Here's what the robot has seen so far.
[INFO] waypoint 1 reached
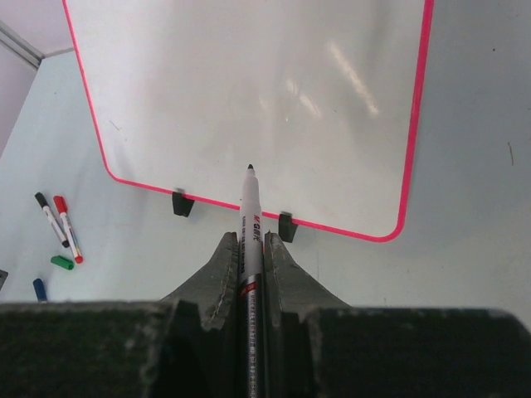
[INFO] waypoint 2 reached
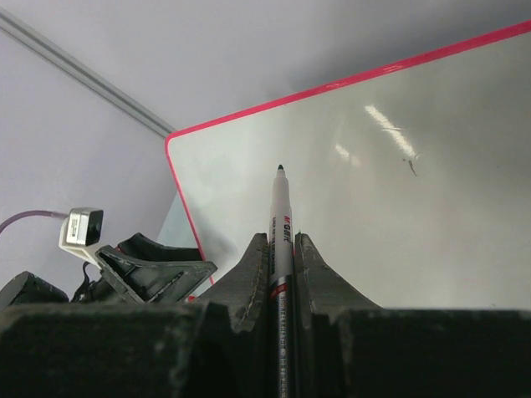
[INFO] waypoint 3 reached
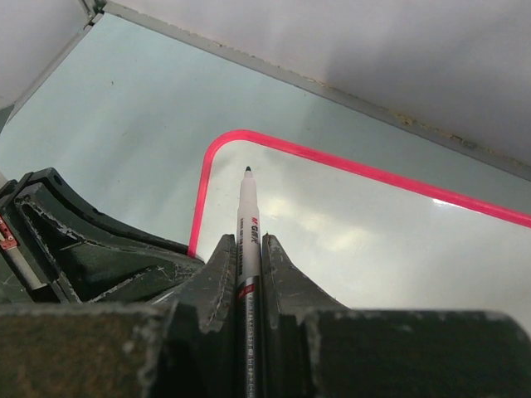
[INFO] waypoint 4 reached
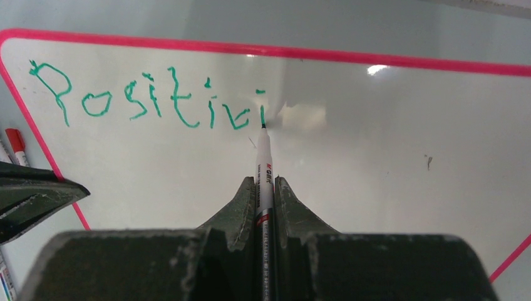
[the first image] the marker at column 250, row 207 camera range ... 14.1 centimetres
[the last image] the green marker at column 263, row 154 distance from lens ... 14.6 centimetres
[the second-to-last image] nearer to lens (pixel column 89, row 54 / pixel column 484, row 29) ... pixel column 484, row 29
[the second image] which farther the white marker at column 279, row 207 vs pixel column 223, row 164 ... pixel column 223, row 164
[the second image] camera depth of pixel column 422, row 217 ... 24.8 centimetres
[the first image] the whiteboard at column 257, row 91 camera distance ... 34.5 centimetres
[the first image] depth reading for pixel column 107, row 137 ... 49.2 centimetres
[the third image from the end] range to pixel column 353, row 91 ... 25.2 centimetres
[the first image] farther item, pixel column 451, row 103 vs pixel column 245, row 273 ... pixel column 451, row 103
